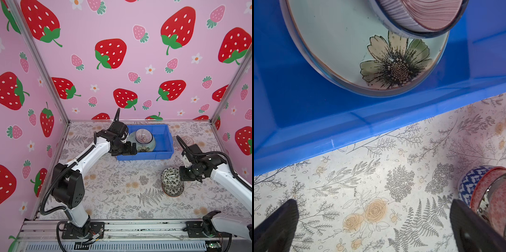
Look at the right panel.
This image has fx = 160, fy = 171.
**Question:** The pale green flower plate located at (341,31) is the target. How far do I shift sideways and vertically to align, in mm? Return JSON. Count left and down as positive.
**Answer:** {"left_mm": 36, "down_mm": -90}

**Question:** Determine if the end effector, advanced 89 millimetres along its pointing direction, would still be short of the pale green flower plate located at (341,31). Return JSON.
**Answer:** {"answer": true}

